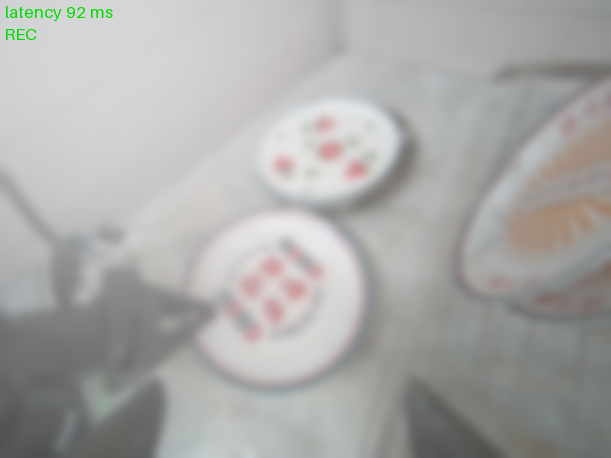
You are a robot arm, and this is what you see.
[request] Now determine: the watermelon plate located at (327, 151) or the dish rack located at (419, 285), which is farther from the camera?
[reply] watermelon plate
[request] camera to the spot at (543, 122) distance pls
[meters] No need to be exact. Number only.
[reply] 0.26
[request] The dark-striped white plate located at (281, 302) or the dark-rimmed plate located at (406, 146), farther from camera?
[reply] dark-rimmed plate
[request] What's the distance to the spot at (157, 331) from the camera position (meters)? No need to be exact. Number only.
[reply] 0.20
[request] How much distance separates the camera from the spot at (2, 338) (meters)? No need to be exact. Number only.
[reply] 0.14
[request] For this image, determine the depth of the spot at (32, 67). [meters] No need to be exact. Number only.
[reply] 0.33
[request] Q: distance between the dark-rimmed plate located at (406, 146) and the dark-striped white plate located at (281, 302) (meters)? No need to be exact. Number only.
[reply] 0.26
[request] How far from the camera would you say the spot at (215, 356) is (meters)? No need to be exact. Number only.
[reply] 0.25
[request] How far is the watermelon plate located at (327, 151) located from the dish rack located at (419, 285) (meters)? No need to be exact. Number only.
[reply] 0.21
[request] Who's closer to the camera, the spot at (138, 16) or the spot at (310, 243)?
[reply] spot at (310, 243)
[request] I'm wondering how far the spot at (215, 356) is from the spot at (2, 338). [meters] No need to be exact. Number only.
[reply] 0.16
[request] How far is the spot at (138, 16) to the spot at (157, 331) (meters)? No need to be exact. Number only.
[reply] 0.45
